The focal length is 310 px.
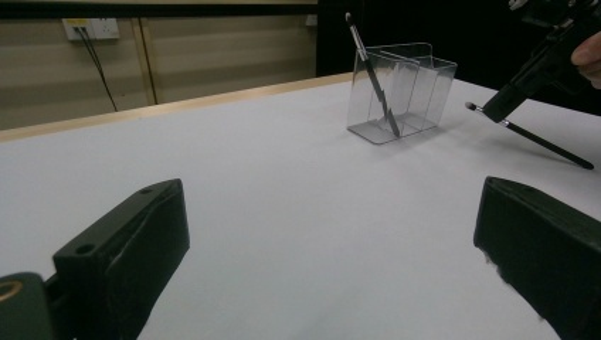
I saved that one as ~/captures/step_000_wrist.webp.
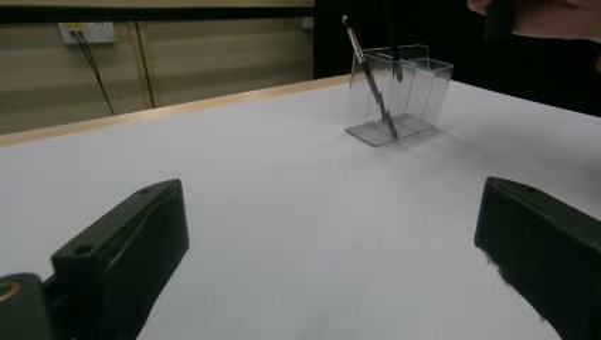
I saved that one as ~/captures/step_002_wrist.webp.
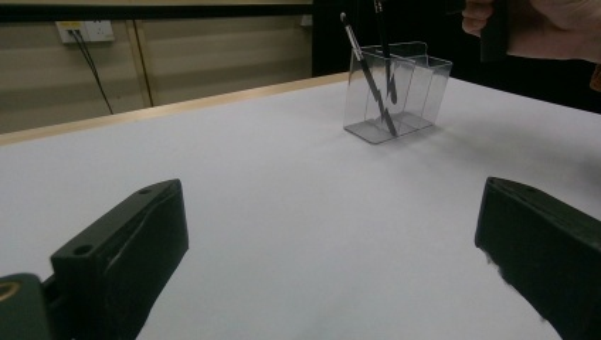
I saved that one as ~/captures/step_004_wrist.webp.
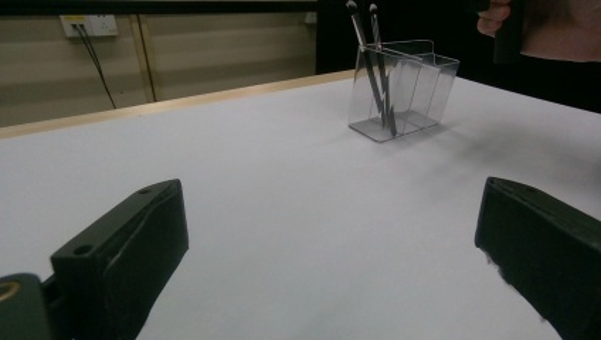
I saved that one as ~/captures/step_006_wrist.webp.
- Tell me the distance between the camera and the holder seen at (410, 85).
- ~34.3 centimetres
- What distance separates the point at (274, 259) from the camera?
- ~20.9 centimetres
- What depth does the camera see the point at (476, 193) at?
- ~29.0 centimetres
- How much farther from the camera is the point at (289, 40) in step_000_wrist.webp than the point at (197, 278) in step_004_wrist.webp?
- 153.1 centimetres
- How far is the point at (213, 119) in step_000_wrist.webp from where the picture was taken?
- ~40.6 centimetres
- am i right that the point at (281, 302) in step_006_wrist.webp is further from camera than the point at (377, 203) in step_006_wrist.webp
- Nope
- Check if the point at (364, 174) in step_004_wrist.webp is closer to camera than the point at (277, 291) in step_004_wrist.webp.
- Nope
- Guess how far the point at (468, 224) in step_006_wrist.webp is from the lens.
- ~25.1 centimetres
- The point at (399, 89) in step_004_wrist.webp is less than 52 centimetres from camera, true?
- Yep
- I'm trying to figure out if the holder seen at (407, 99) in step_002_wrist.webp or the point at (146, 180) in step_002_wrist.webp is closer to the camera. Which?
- The point at (146, 180) in step_002_wrist.webp
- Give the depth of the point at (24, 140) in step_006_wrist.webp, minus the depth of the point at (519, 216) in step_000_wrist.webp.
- 24.1 centimetres
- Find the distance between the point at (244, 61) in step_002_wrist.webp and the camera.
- ~161.9 centimetres
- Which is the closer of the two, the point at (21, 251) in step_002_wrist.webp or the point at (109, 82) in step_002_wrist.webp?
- The point at (21, 251) in step_002_wrist.webp
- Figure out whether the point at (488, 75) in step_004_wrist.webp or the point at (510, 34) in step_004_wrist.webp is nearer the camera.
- The point at (510, 34) in step_004_wrist.webp
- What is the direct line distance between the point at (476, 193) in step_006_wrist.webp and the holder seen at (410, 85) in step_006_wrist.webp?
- ~13.6 centimetres
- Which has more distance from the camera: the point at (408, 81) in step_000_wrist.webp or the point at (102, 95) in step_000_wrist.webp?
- The point at (102, 95) in step_000_wrist.webp
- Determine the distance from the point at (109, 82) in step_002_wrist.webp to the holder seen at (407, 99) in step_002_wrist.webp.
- ~131.8 centimetres
